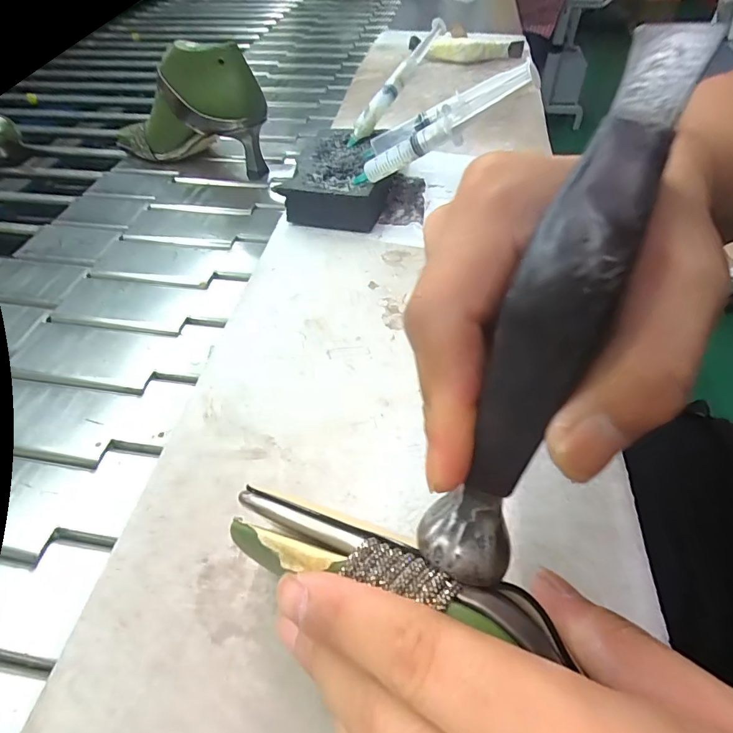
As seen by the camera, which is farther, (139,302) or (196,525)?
(139,302)

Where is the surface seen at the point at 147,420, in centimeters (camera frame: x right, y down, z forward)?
(-15.9, 4.0, 33.1)

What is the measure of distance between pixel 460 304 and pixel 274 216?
437 millimetres

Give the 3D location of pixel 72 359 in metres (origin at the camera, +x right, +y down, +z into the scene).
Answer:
(-0.243, -0.006, 0.376)

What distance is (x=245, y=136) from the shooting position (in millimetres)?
543

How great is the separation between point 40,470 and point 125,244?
0.272 meters

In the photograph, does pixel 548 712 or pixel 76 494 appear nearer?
pixel 548 712

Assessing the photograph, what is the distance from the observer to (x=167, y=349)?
1.245 feet

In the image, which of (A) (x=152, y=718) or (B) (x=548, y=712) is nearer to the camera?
(B) (x=548, y=712)

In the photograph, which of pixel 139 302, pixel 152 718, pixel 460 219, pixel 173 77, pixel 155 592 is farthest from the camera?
pixel 173 77

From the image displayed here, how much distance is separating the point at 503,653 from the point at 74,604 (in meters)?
0.257

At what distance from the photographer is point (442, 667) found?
10.1cm

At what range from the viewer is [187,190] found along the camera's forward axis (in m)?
0.561

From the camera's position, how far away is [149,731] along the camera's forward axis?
17.3cm

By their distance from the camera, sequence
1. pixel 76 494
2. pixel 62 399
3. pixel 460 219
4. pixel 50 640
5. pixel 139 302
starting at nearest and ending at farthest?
pixel 460 219 → pixel 50 640 → pixel 76 494 → pixel 62 399 → pixel 139 302

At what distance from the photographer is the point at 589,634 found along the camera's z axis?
0.419 ft

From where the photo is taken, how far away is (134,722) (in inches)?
6.88

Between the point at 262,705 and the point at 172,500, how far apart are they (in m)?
0.103

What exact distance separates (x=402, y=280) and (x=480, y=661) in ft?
0.904

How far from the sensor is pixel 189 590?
205 mm

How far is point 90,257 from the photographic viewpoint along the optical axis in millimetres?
468

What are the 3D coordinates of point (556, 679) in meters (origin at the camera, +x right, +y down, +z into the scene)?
(0.039, 0.064, 0.093)

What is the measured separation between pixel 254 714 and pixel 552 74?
8.478 ft
